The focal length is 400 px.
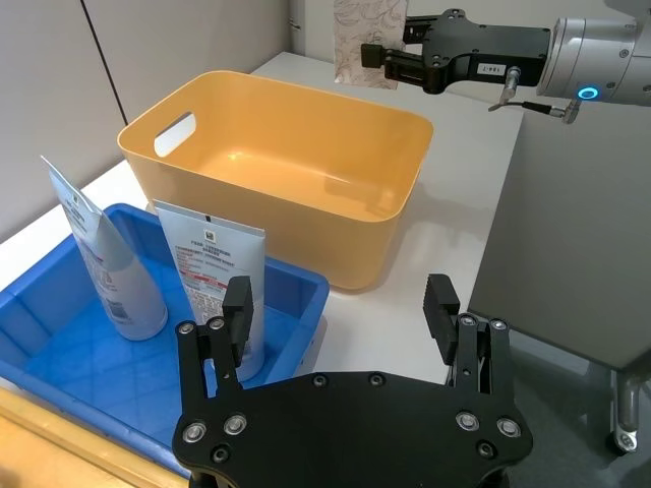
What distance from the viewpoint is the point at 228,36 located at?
677 mm

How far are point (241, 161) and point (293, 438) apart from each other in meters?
0.501

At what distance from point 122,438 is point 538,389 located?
122.1 centimetres

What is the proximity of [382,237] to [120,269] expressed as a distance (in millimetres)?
217

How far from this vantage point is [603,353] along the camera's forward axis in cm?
111.9

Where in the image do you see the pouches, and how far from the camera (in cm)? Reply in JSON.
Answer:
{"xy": [216, 268], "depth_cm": 26.0}

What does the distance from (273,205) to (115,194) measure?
10.88 inches

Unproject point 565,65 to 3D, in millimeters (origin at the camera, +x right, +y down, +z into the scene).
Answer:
(177, -132, 292)

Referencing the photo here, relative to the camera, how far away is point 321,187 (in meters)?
0.542

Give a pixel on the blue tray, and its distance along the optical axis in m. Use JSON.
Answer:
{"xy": [92, 367], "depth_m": 0.354}

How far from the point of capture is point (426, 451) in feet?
0.340

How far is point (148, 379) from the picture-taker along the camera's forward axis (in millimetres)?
352

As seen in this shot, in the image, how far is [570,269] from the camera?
97.0cm

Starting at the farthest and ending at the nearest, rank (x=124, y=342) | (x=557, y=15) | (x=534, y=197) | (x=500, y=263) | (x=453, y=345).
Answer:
(x=500, y=263)
(x=534, y=197)
(x=557, y=15)
(x=124, y=342)
(x=453, y=345)

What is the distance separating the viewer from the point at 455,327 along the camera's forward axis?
154mm

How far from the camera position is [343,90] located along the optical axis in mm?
775

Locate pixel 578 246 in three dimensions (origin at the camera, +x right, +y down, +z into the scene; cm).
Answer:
(58.4, 0.5, 91.5)

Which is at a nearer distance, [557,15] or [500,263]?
[557,15]

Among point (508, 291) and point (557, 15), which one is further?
point (508, 291)
